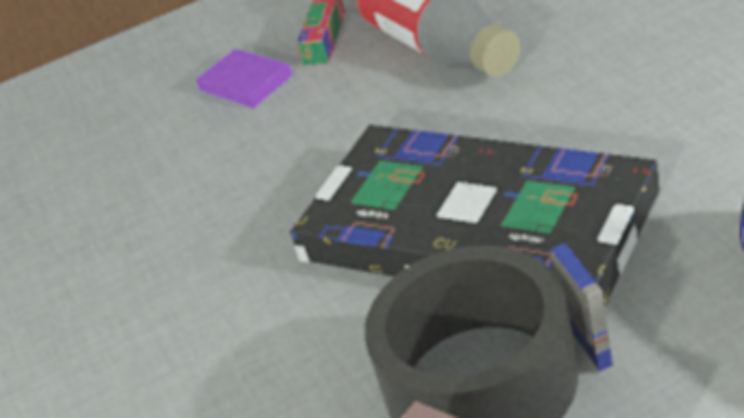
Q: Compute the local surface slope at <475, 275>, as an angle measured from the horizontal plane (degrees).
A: 90°
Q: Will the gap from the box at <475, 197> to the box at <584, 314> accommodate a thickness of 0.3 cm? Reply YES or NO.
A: YES
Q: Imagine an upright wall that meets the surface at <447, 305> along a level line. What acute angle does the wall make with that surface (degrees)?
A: 0°
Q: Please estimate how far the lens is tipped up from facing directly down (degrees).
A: 52°
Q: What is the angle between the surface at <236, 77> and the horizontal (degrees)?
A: 1°
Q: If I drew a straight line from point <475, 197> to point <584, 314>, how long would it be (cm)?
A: 12.3 cm
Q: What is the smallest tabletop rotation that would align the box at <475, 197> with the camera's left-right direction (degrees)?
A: 27°
